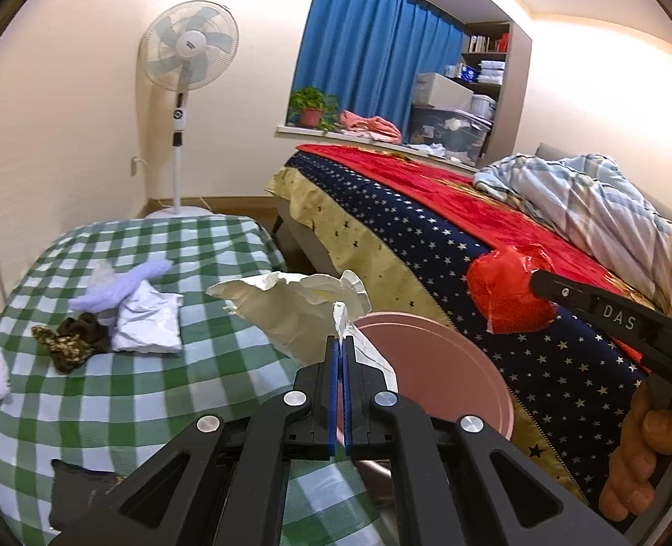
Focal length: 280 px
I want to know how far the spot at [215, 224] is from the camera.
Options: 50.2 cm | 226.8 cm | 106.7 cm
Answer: 50.2 cm
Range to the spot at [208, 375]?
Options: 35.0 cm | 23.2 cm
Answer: 23.2 cm
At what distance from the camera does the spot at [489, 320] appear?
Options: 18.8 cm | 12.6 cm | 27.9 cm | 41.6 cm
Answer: 18.8 cm
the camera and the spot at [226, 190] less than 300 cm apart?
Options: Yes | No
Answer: Yes
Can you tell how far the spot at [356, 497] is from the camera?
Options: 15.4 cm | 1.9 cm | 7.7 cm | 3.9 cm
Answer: 15.4 cm
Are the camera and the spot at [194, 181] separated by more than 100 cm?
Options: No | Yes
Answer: Yes
